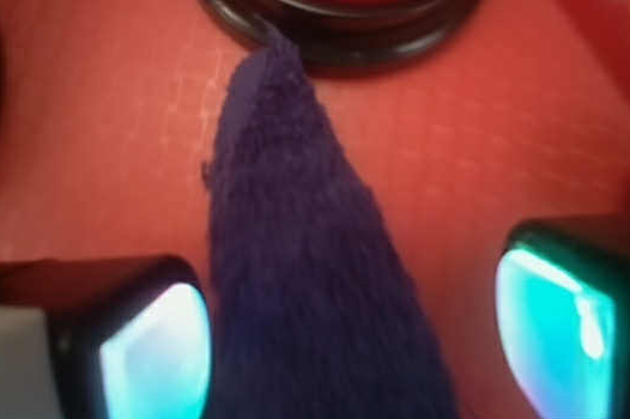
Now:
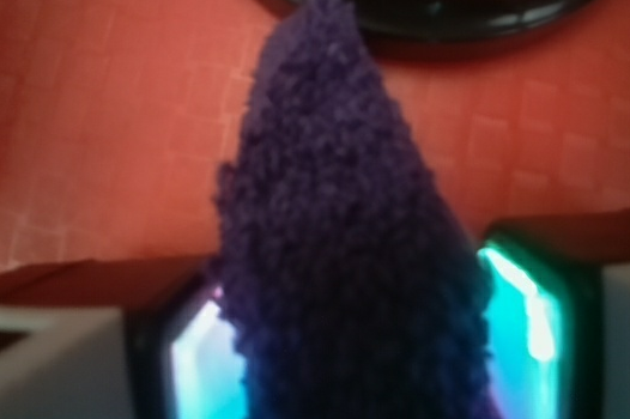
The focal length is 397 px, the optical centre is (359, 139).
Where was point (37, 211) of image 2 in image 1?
[64, 181]
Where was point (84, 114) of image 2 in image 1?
[99, 111]
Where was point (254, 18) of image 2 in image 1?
[223, 45]
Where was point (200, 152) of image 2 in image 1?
[187, 138]
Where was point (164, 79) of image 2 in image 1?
[159, 87]
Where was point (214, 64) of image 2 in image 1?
[196, 77]
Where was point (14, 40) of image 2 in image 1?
[40, 55]
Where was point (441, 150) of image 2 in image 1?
[352, 137]
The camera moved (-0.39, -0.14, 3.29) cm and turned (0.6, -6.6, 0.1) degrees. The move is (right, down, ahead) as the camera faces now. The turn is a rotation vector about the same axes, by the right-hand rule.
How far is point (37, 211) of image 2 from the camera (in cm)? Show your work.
Match in image 1: (64, 181)
Lens distortion: too large to triangulate
Depth by eye ~ 6.3 cm
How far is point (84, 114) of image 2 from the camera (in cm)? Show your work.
Match in image 1: (99, 111)
Lens distortion: too large to triangulate
Depth by eye ~ 6.6 cm
